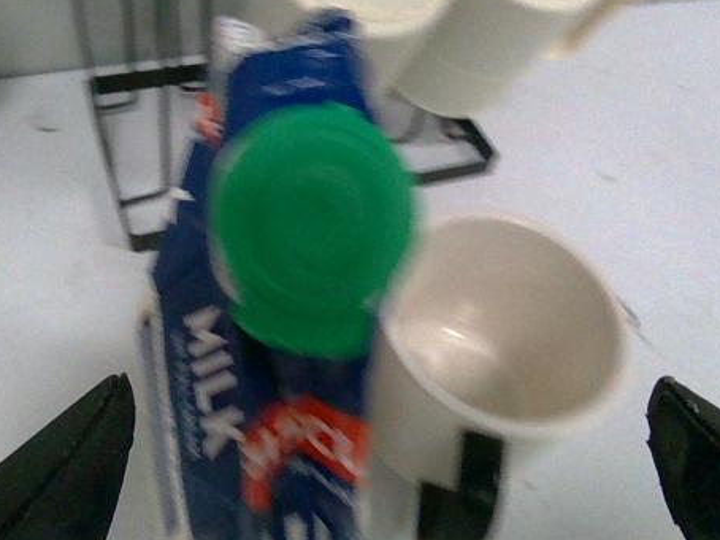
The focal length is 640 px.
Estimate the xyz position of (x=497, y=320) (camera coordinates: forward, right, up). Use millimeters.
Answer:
(307, 65, -24)

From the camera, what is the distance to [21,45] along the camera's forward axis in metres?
0.35

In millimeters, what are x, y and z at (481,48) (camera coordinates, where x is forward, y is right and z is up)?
(268, 51, 94)

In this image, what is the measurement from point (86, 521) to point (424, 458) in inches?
6.82

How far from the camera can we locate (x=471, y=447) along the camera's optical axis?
8.21 inches

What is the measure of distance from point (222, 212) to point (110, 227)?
256 mm

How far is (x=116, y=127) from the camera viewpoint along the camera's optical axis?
0.36 m

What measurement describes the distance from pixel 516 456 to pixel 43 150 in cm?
29.0

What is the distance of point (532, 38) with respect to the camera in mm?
265

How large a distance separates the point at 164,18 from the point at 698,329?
0.34 meters

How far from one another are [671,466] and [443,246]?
0.17 meters

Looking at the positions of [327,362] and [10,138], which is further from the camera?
[10,138]

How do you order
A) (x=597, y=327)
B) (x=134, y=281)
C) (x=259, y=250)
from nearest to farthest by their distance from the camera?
(x=259, y=250), (x=597, y=327), (x=134, y=281)

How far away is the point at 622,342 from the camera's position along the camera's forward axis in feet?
0.78

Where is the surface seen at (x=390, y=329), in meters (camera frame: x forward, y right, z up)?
(0.210, 0.010, -0.019)

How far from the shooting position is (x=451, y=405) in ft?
0.67

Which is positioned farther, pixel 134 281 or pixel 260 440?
pixel 134 281

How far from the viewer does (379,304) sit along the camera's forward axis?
0.318ft

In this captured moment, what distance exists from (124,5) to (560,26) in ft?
0.77

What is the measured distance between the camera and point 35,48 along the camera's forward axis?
353mm

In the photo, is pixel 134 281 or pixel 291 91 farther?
pixel 134 281

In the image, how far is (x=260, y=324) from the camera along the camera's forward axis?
0.10 m

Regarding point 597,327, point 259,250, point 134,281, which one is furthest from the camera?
point 134,281
